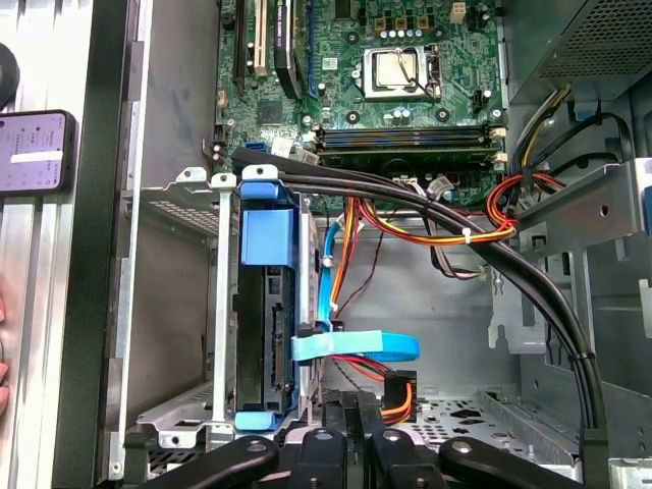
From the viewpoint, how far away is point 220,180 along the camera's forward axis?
19.4 centimetres

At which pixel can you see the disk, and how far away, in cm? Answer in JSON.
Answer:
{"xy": [270, 337], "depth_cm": 18.7}

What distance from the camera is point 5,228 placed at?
1.220 feet

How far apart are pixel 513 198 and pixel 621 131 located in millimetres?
105

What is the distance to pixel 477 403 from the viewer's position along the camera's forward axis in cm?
29.8

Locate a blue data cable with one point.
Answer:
(351, 347)

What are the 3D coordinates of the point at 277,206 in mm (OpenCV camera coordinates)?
(-24, -21, 195)

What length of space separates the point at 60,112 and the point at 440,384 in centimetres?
41.4

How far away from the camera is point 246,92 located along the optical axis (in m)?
0.351

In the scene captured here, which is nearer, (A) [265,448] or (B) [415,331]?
(A) [265,448]

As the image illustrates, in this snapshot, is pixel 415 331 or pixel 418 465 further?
pixel 415 331

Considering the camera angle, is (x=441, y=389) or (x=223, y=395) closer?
(x=223, y=395)

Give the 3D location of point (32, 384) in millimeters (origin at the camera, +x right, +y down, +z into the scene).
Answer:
(-259, 119, 350)

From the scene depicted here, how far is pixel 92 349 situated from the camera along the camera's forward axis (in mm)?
171

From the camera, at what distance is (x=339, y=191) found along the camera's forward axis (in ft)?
0.862

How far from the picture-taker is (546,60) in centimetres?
28.0

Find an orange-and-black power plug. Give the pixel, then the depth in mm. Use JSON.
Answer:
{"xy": [397, 391], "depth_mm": 183}

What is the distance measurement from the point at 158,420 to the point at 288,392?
0.062m

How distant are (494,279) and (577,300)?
57 mm

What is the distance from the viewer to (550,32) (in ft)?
0.875
